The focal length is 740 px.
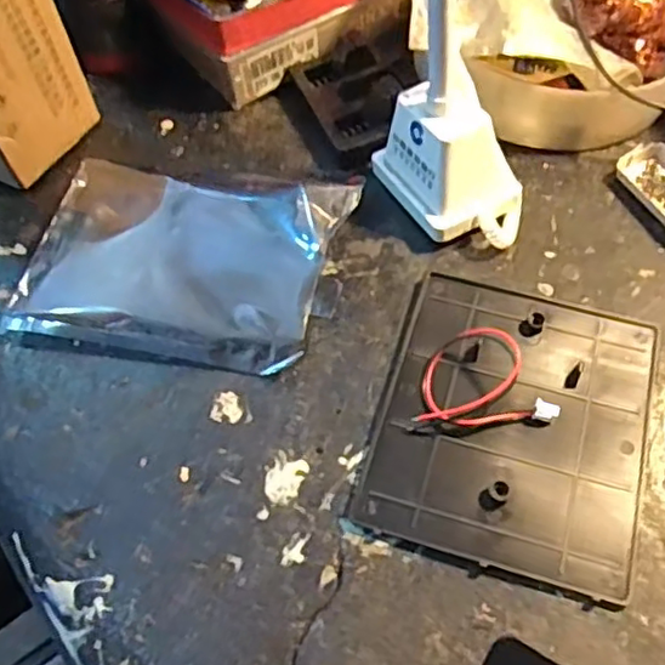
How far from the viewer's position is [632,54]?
1.078ft

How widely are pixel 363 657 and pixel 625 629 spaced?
8.2cm

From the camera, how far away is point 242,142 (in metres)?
0.36

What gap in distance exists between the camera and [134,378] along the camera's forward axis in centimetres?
29.7

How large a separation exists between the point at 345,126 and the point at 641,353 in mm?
167

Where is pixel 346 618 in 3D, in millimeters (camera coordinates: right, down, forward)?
(5, 91, 242)

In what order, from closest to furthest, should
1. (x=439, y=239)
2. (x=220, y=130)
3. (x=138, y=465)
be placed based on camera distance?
1. (x=138, y=465)
2. (x=439, y=239)
3. (x=220, y=130)

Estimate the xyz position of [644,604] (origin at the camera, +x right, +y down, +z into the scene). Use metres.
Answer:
(0.099, 0.086, 0.234)

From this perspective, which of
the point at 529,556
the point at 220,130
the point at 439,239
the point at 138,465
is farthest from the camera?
the point at 220,130

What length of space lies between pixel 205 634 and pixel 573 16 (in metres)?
0.29

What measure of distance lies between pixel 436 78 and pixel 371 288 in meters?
0.09

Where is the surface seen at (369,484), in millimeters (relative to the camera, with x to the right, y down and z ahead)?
(13, 53, 261)

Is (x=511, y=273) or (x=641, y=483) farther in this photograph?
(x=511, y=273)

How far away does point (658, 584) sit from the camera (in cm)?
23.7

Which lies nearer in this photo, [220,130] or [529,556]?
[529,556]

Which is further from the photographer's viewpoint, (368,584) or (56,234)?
(56,234)

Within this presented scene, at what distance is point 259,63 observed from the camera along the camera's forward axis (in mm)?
353

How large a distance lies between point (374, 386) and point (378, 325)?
0.03 metres

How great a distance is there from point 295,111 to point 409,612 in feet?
0.78

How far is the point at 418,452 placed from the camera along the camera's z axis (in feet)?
0.87

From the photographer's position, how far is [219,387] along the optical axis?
287 mm

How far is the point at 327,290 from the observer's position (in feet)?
1.00

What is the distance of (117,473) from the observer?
0.906ft
